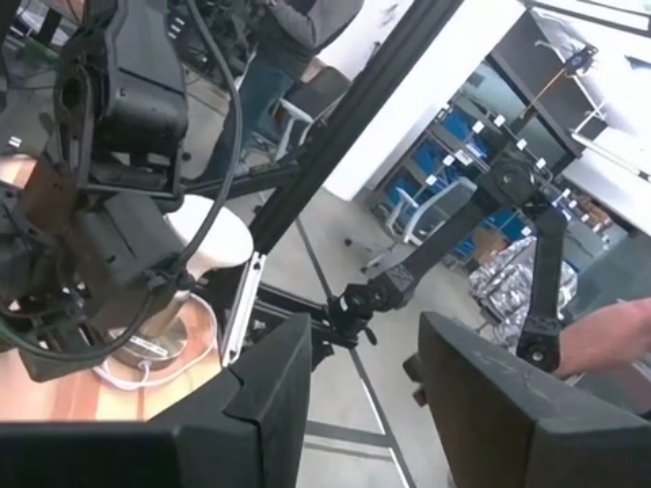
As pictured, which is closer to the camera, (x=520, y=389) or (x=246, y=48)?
(x=520, y=389)

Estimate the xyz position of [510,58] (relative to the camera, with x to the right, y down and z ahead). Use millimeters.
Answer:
(2022, -2019, 4758)

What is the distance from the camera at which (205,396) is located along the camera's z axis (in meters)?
0.064

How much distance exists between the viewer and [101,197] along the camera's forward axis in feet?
0.826

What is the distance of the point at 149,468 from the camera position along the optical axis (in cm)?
3.5

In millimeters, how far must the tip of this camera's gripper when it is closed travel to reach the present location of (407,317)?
3591

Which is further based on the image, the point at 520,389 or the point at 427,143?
the point at 427,143

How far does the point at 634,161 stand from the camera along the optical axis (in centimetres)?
449.3

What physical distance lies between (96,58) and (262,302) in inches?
18.85

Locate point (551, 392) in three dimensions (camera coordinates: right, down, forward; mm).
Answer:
(34, 22, 65)

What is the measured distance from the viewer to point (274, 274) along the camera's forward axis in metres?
2.786

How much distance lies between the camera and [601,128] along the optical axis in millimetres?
4902

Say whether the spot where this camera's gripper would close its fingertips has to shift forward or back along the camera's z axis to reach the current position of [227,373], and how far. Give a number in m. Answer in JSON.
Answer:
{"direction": "back", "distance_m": 0.037}

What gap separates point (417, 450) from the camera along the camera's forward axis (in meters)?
2.218

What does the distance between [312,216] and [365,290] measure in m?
3.388

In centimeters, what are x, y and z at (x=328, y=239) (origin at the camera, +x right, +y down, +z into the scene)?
(3.2, -4.0, 385.8)

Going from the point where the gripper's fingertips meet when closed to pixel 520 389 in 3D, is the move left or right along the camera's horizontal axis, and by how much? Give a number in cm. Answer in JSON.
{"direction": "right", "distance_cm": 1.8}

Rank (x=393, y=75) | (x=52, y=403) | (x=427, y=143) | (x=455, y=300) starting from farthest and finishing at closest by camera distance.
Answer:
(x=427, y=143), (x=455, y=300), (x=393, y=75), (x=52, y=403)

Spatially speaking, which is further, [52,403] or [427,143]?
[427,143]

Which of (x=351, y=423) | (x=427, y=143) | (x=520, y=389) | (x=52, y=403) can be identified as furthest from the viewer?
(x=427, y=143)

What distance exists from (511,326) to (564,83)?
315.5 cm

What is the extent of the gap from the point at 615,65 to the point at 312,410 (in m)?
4.324

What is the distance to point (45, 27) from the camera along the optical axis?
2.615 metres

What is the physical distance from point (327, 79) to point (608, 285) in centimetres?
338.0

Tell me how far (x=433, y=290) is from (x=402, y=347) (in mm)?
1293

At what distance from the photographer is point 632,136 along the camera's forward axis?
14.995ft

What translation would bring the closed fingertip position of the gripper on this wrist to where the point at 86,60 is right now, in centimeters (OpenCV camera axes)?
(-14.8, -12.6, 14.3)
